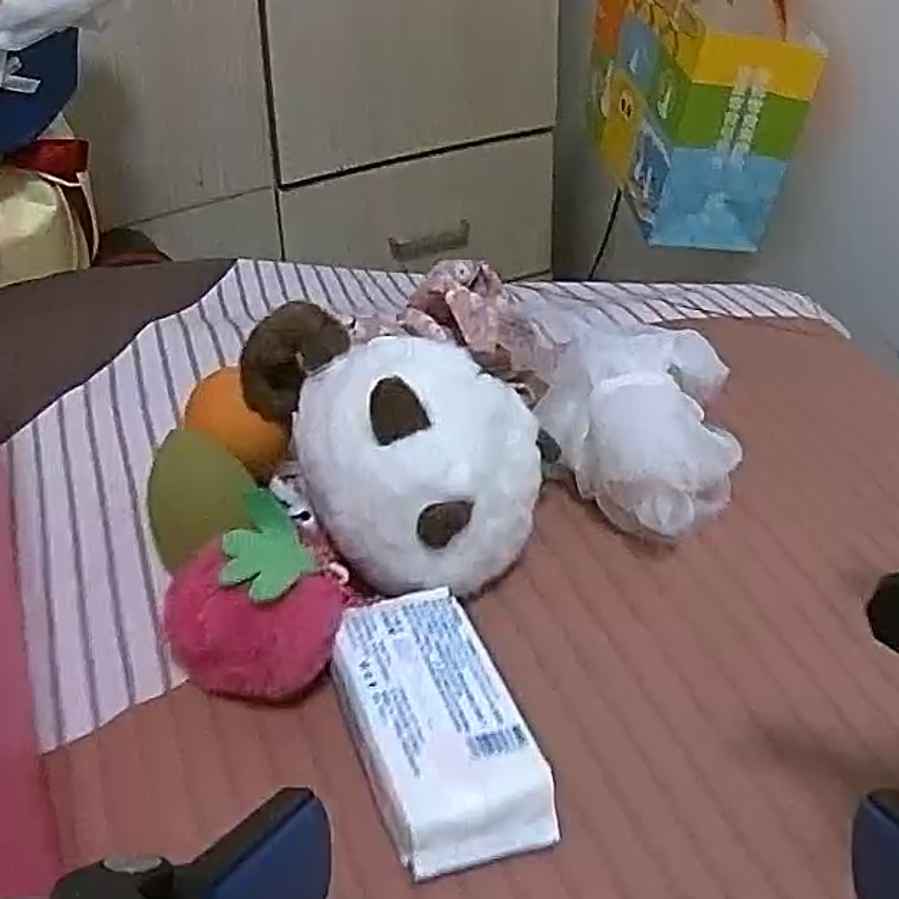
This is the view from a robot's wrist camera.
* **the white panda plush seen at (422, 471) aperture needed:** 7.7 cm.
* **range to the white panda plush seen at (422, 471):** 31.1 cm.
